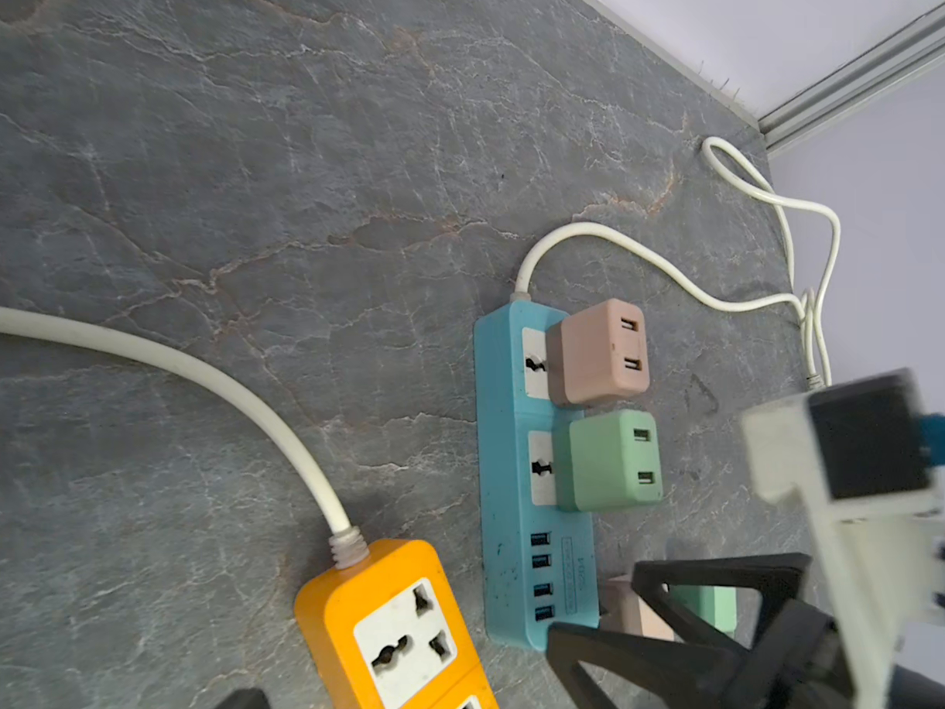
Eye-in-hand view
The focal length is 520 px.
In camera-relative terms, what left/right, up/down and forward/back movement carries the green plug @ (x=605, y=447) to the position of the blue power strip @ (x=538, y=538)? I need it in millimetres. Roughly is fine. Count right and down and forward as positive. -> -30, +41, +15
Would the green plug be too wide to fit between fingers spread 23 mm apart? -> Yes.
